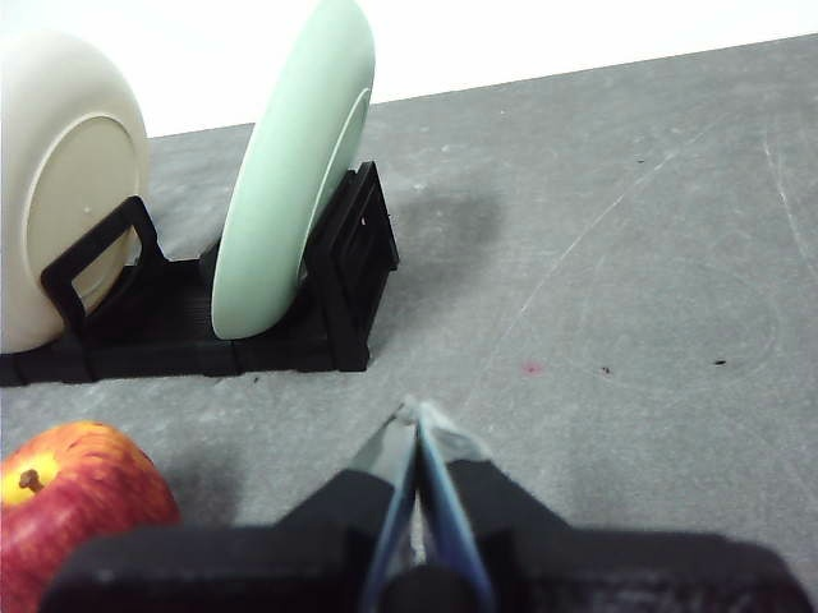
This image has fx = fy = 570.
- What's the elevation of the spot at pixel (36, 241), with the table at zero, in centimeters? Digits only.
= 9.7
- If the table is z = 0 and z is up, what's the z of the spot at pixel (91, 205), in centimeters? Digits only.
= 9.2
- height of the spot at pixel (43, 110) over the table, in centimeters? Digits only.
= 15.8
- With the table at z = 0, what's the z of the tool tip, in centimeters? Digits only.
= 11.5
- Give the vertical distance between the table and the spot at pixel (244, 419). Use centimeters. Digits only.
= 0.0
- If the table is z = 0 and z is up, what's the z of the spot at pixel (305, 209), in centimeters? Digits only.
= 10.8
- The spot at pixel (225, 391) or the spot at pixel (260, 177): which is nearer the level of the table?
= spot at pixel (225, 391)
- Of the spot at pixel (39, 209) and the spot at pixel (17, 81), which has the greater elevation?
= spot at pixel (17, 81)
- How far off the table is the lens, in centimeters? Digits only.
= 21.2
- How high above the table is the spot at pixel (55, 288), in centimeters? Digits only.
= 6.6
